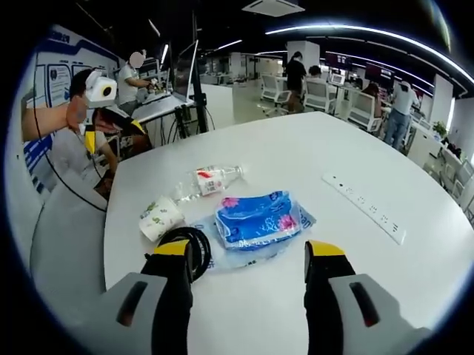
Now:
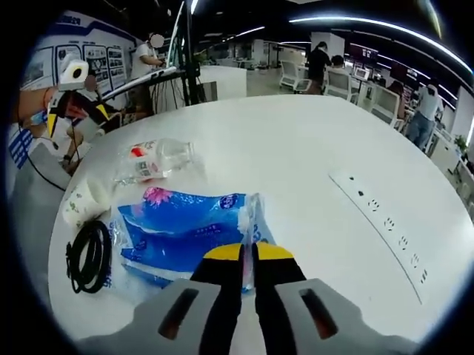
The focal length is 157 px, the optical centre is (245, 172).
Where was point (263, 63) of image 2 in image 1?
[241, 76]
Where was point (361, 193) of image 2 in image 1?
[341, 185]
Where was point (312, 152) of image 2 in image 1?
[308, 164]
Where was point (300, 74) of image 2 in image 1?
[279, 86]
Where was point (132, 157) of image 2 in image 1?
[202, 179]
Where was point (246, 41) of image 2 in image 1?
[224, 55]
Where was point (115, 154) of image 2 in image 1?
[157, 177]
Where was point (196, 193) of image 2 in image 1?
[252, 196]
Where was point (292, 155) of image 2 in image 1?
[296, 167]
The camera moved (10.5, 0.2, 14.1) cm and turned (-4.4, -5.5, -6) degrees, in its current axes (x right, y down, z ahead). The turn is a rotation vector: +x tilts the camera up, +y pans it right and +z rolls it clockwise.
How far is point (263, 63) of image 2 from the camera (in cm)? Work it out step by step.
Match in image 1: (241, 76)
Lens distortion: too large to triangulate
Depth by eye: about 451.3 cm
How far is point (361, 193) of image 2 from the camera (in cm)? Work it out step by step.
Match in image 1: (341, 185)
Lens distortion: too large to triangulate
Depth by eye: about 19.8 cm
